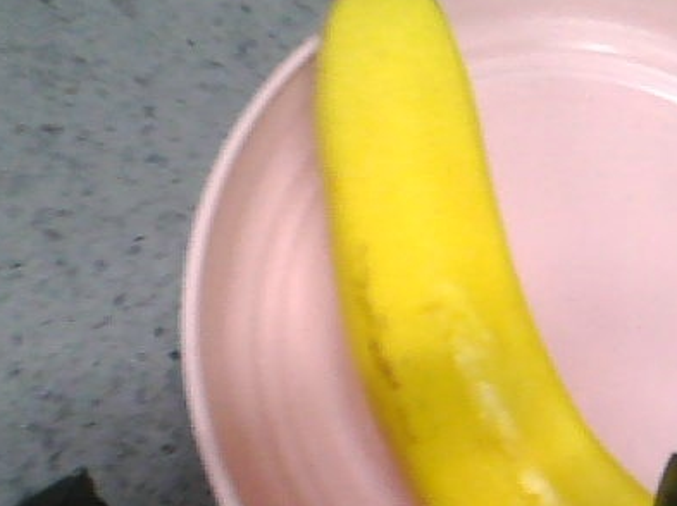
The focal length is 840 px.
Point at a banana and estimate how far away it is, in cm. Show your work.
Position in the image: (441, 329)
Edges: (373, 408), (539, 336)
Apparent size = sqrt((539 - 373)^2 + (408 - 336)^2) = 181 px
Physical size ≈ 3.7 cm
Distance from the camera = focal length * physical size / apparent size = 840 * 3.7 / 181 = 17.2 cm
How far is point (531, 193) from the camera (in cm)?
22.6
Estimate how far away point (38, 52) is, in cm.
22.3
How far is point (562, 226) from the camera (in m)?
0.225
